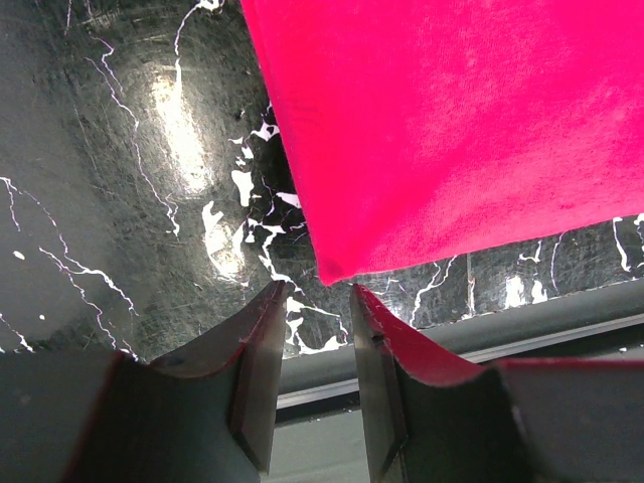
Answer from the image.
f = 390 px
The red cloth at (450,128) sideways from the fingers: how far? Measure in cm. 4.5 to the right
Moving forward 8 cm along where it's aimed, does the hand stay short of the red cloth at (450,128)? no
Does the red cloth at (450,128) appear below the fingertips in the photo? no
